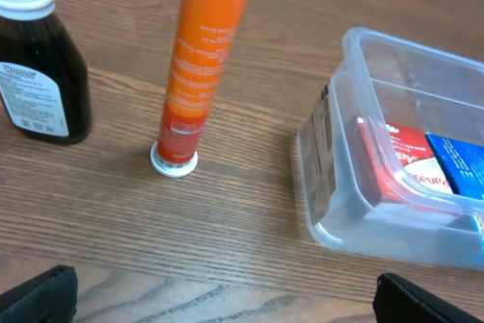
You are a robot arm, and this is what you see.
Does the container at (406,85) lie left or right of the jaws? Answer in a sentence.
Measured against the claw, the container at (406,85) lies right.

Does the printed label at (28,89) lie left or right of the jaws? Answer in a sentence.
Measured against the claw, the printed label at (28,89) lies left.

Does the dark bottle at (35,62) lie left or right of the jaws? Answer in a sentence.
Measured against the claw, the dark bottle at (35,62) lies left.

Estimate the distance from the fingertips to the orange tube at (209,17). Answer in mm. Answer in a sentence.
The Euclidean distance from the gripper fingertips to the orange tube at (209,17) is 103mm.

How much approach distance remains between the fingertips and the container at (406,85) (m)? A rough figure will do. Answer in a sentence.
Moving straight along its axis, the tool tip reaches the level of the container at (406,85) after 0.17m.

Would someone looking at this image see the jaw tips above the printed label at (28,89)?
No.

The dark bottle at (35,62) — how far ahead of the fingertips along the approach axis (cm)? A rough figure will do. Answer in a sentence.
The along-axis distance from the fingertips to the dark bottle at (35,62) works out to 9cm.

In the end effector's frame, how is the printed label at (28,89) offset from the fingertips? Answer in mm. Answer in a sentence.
Using the gripper's own axes, the move from the fingertips to the printed label at (28,89) is 108mm left, 39mm up and 102mm forward.

